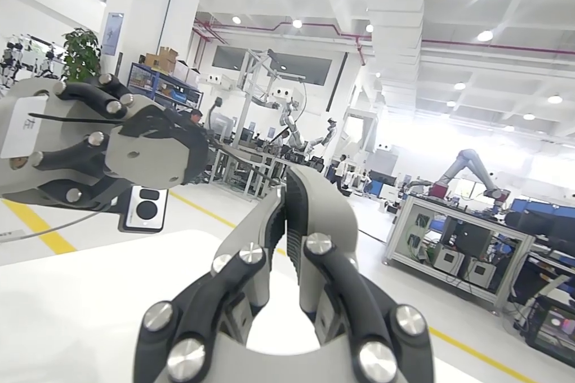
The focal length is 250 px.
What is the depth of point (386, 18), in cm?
435.3
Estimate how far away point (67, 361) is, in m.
0.283
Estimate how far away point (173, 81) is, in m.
4.562
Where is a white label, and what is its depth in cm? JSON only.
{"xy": [23, 129], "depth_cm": 14.1}
